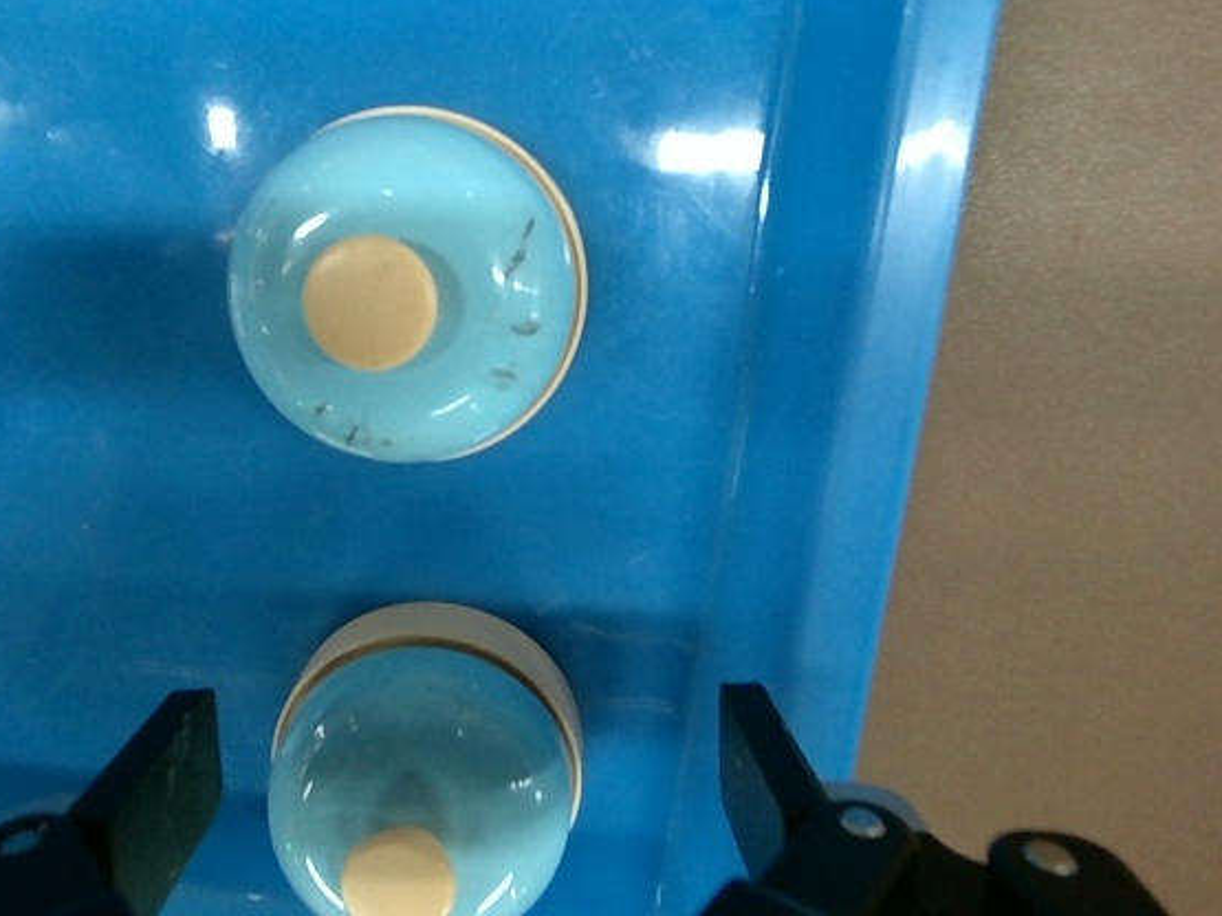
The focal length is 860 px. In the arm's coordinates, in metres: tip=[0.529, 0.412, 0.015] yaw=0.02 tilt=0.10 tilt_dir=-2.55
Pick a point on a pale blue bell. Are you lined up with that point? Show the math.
Pale blue bell: at (428, 754)
Where the gripper would land: (468, 701)
Gap right in the picture ≈ -0.005 m
Gap up in the picture ≈ -0.003 m
Picture right, in the arm's axes = (cos(yaw), sin(yaw)) = (cos(0.02), sin(0.02)) = (1.000, 0.020)
Picture up, in the arm's axes = (-sin(yaw), cos(yaw)) = (-0.020, 1.000)
Move = gap right × picture right + gap up × picture up = -0.005 × (1.000, 0.020) + (-0.003) × (-0.020, 1.000) = (-0.005, -0.003) m
Target = tip + move = (0.529, 0.412) + (-0.005, -0.003) = (0.524, 0.409) m
Distance to move = √((-0.005)² + (-0.003)²) = 0.006 m
Lined up (within 0.02 m)? 0.006 < 0.02, so yes
